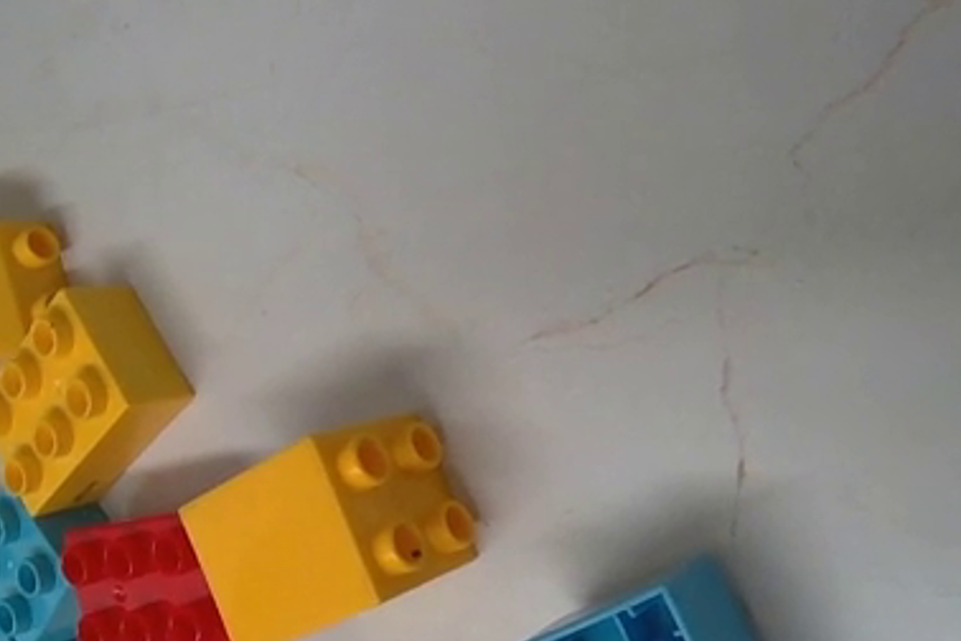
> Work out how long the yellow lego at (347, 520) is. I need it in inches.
about 1.9 in
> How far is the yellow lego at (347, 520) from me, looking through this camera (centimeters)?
about 17.0 cm
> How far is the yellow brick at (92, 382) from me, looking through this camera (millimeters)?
about 214 mm
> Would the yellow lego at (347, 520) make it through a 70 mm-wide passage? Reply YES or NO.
YES
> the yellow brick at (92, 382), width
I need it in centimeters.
about 4.9 cm
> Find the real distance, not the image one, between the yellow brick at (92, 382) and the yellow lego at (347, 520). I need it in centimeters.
about 8.0 cm
